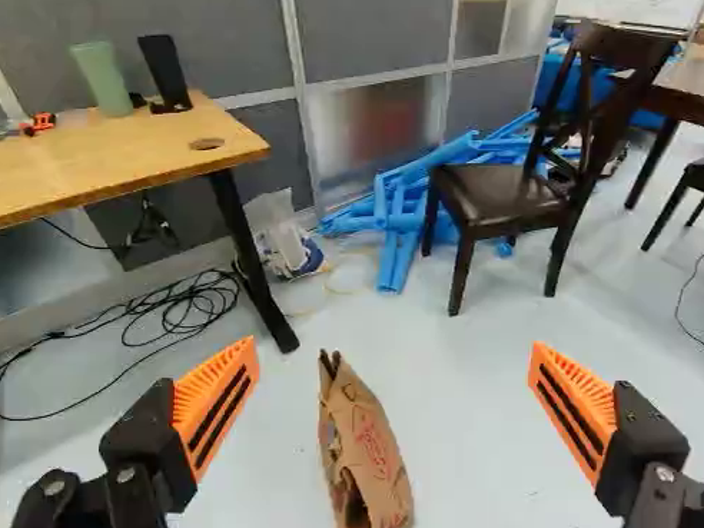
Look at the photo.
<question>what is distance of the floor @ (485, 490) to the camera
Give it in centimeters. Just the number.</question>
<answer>82.3</answer>
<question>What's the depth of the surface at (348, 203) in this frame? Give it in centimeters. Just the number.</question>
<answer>185.6</answer>
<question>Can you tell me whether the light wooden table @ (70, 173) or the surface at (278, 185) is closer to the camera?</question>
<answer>light wooden table @ (70, 173)</answer>
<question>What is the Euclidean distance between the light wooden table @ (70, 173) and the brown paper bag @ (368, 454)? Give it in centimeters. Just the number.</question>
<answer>82.2</answer>
